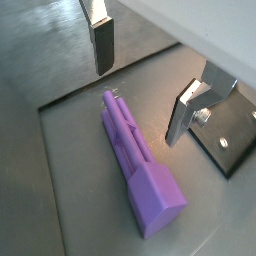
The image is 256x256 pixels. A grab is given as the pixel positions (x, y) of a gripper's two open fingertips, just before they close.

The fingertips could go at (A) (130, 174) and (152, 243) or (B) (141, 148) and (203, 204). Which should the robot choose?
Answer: A

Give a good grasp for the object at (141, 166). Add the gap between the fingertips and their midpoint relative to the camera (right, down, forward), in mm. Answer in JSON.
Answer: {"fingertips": [[137, 165], [175, 236]], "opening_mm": 70, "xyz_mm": [33, 57, 174]}

